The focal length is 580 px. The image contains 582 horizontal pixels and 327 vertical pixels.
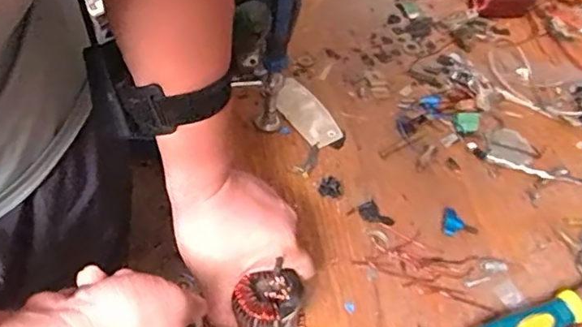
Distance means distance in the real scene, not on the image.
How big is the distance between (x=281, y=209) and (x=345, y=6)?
0.404 meters

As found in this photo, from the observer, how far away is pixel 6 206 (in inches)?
15.24

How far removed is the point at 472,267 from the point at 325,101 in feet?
0.738

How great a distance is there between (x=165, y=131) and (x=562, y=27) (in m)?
0.575

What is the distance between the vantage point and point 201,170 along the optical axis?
0.384 metres

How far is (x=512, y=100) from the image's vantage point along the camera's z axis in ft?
2.207

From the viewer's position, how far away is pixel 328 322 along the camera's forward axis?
0.485 metres

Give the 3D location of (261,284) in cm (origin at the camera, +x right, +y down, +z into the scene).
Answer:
(-2.5, 9.2, 43.9)

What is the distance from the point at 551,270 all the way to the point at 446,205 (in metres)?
0.098

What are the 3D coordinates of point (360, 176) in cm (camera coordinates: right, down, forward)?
(6.1, 1.3, 58.1)

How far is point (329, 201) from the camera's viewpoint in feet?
1.839

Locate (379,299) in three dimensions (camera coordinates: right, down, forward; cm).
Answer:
(6.9, 11.4, 50.6)

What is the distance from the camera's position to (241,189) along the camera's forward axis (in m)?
0.430

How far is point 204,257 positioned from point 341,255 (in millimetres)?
160

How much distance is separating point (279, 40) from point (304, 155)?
0.123 metres

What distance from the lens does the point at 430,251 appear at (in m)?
0.545

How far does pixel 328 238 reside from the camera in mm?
541

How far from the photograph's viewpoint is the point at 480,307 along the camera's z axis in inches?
20.13
